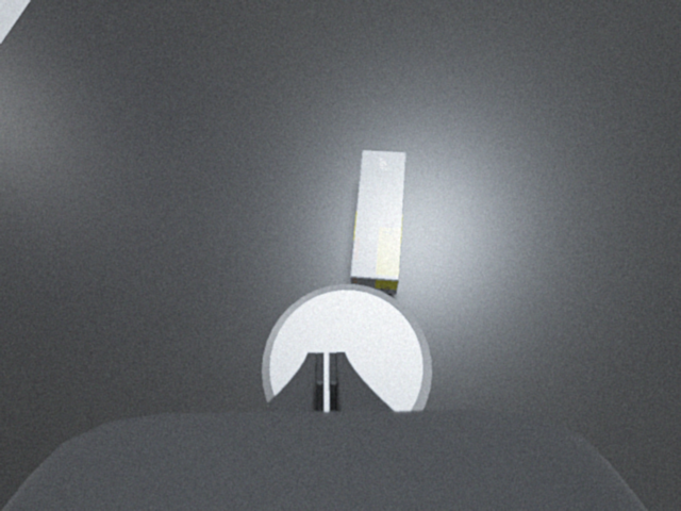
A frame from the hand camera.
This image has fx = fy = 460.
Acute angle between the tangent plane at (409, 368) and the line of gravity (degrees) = 90°
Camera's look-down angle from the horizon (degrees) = 69°
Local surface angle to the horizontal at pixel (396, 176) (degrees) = 0°
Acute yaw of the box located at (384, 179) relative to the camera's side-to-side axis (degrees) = 84°
